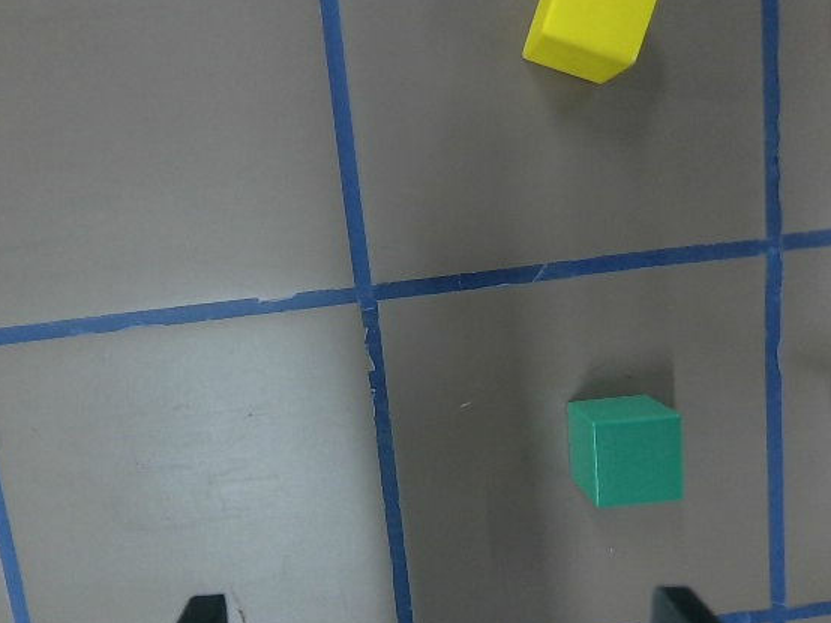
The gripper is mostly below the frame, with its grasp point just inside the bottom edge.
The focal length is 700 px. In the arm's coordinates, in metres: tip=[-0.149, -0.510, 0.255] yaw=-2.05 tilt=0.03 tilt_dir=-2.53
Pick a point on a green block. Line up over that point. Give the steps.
Green block: pixel (624, 451)
Where the gripper would land: (393, 397)
Offset right in the image ~ 0.123 m
Offset up in the image ~ -0.024 m
Image right, in the arm's axes = (cos(yaw), sin(yaw)) = (cos(-2.05), sin(-2.05)) = (-0.461, -0.887)
Image up, in the arm's axes = (-sin(yaw), cos(yaw)) = (0.887, -0.461)
Move = offset right * image right + offset up * image up = 0.123 * (-0.461, -0.887) + (-0.024) * (0.887, -0.461) = (-0.078, -0.098) m
Target = tip + move = (-0.149, -0.510) + (-0.078, -0.098) = (-0.227, -0.608) m
Length of the move = sqrt((-0.078)**2 + (-0.098)**2) = 0.125 m
Lined up before the move (within 0.02 m)? 0.125 >= 0.02, so no
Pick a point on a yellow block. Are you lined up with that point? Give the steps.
Yellow block: pixel (587, 33)
Where the gripper would land: (393, 397)
Offset right in the image ~ 0.098 m
Offset up in the image ~ 0.189 m
Image right, in the arm's axes = (cos(yaw), sin(yaw)) = (cos(-2.05), sin(-2.05)) = (-0.461, -0.887)
Image up, in the arm's axes = (-sin(yaw), cos(yaw)) = (0.887, -0.461)
Move = offset right * image right + offset up * image up = 0.098 * (-0.461, -0.887) + 0.189 * (0.887, -0.461) = (0.122, -0.174) m
Target = tip + move = (-0.149, -0.510) + (0.122, -0.174) = (-0.027, -0.684) m
Length of the move = sqrt(0.122**2 + (-0.174)**2) = 0.213 m
Lined up (within 0.02 m)? 0.213 >= 0.02, so no
